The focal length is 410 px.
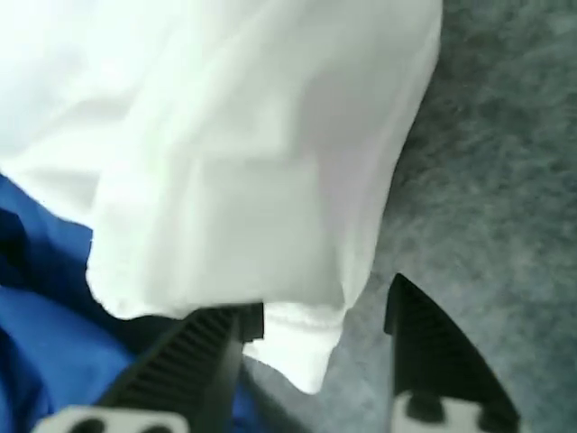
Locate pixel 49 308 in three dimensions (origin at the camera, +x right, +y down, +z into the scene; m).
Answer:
(-0.080, 0.031, 0.138)

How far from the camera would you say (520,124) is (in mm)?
136

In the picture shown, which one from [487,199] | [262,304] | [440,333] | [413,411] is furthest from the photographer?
[487,199]

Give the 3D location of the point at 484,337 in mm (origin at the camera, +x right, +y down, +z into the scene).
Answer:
(75, 46, 155)

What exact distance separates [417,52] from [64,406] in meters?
0.170

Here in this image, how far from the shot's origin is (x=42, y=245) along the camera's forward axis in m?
0.154

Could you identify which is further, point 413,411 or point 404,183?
point 404,183

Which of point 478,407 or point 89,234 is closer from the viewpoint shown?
point 478,407

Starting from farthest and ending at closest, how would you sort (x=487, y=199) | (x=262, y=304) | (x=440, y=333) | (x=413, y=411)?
(x=487, y=199) → (x=262, y=304) → (x=440, y=333) → (x=413, y=411)

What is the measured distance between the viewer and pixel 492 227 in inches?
5.73

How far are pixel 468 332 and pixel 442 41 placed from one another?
0.106m

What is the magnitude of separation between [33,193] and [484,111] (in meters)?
0.156

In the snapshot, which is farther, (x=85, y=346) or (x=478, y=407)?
(x=85, y=346)

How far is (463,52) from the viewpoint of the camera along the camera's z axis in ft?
0.441

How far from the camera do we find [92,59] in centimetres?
14.6

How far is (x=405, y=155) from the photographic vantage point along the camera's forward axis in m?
0.146

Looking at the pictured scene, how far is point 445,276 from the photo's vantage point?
153 millimetres

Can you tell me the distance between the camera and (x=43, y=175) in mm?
141

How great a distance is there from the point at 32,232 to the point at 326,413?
0.140 meters

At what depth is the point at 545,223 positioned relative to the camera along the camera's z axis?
142 mm

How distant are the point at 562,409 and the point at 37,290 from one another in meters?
0.205

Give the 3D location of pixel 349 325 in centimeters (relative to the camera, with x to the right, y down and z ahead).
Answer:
(2.6, 4.4, 16.6)
